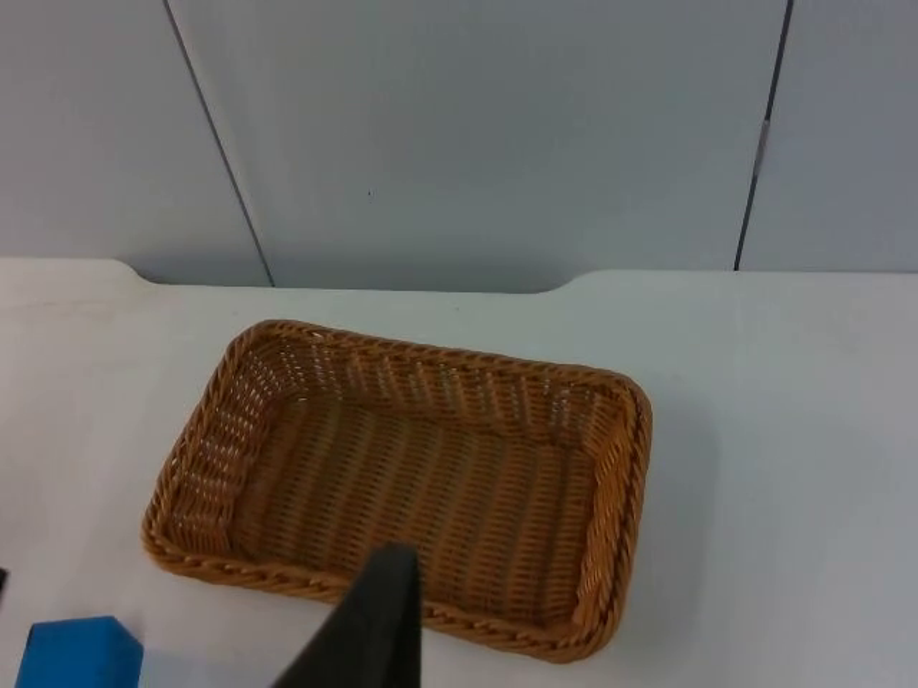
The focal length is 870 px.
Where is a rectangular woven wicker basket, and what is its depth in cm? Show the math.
Pixel: (330, 445)
Edges: (186, 425), (636, 529)
Apparent size = √((636 - 186)² + (529 - 425)²) = 462 px
Physical size ≈ 30.2 cm
Distance from the camera = focal length × physical size / apparent size = 870 × 30.2 / 462 = 56.9 cm
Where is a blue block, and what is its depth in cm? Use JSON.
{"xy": [78, 652], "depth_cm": 50.3}
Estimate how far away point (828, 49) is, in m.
0.555
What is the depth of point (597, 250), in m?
0.716
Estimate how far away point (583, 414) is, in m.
0.589
